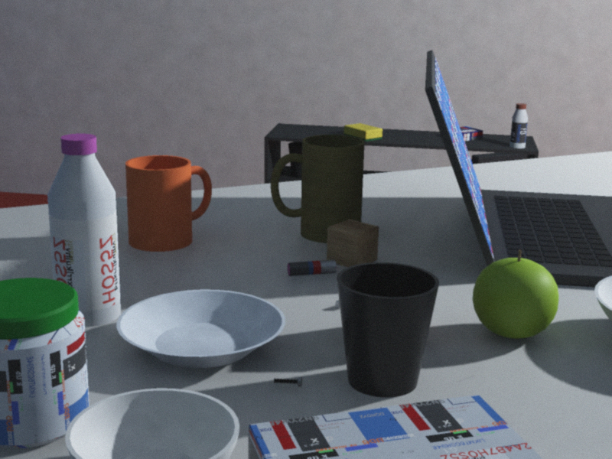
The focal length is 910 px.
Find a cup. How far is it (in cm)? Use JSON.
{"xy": [385, 325], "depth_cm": 67.1}
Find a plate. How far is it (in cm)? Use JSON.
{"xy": [200, 327], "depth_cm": 80.8}
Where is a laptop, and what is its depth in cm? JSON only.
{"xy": [526, 216], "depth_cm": 112.9}
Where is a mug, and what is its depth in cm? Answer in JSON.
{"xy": [162, 202], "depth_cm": 99.6}
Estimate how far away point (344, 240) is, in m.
0.970
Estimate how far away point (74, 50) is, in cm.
442.4
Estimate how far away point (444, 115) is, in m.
0.938
